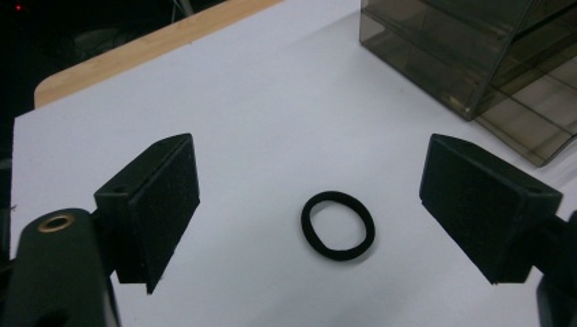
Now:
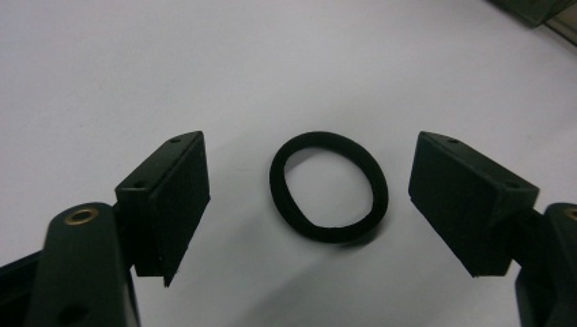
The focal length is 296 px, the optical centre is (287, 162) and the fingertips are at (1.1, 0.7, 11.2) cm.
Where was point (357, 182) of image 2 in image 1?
[356, 222]
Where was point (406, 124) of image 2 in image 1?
[388, 184]
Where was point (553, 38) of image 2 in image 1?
[481, 129]
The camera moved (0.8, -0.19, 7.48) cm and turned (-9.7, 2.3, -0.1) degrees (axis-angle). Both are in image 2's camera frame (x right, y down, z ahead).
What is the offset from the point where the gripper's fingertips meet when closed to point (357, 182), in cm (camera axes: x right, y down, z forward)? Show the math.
In image 1: (356, 222)
Lens distortion: small
With the camera's turn undone = (356, 222) rotated by (9.7, -2.3, 0.1) degrees = (342, 171)
Disparity in x = 342 − 357 = -15 px
Pixels from centre = 342 − 287 = 55 px
Depth = (focal length × move right − pixels from centre × move ahead) ÷ disparity = (296 × 0.8 − 55 × 7.48) ÷ (-15) = (236.8 − 411.4) ÷ (-15) = -174.6 ÷ (-15) = 11.6 cm
Right of the camera = (x − centre x) × depth ÷ focal length = (357 − 287) × 11.6 ÷ 296 = 2.7 cm
Down from the camera = (y − centre y) × depth ÷ focal length = (182 − 162) × 11.6 ÷ 296 = 0.8 cm
Offset = (right, down, depth) − fingertips = (2.7, 0.8, 11.6) − (1.1, 0.7, 11.2) = (1.6, 0.1, 0.4) cm
Between the fingers? yes
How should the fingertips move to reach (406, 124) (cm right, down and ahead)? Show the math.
In image 1: (388, 184)
Lens distortion: small
With the camera's turn undone = (388, 184) rotated by (9.7, -2.3, 0.1) degrees = (375, 134)
Disparity in x = 375 − 406 = -31 px
Pixels from centre = 375 − 287 = 88 px
Depth = (focal length × move right − pixels from centre × move ahead) ÷ disparity = (296 × 0.8 − 88 × 7.48) ÷ (-31) = (236.8 − 658.24) ÷ (-31) = -421.44 ÷ (-31) = 13.6 cm
Right of the camera = (x − centre x) × depth ÷ focal length = (406 − 287) × 13.6 ÷ 296 = 5.5 cm
Down from the camera = (y − centre y) × depth ÷ focal length = (124 − 162) × 13.6 ÷ 296 = -1.7 cm
Offset = (right, down, depth) − fingertips = (5.5, -1.7, 13.6) − (1.1, 0.7, 11.2) = (4.4, -2.4, 2.4) cm
Between the fingers? no
